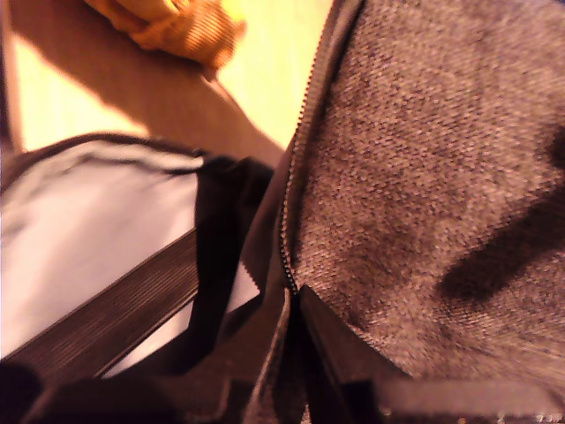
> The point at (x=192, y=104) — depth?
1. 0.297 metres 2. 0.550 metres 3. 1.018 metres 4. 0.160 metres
1.
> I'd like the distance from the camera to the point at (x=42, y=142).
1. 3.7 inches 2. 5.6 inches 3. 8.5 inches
3.
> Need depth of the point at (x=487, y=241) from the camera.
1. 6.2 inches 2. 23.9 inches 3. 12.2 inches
1.
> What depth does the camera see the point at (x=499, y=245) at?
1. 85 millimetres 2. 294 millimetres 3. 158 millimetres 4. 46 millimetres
3.
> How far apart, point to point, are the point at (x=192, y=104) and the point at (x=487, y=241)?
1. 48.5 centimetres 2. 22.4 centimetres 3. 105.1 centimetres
2.
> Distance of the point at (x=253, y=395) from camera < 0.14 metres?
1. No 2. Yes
2.
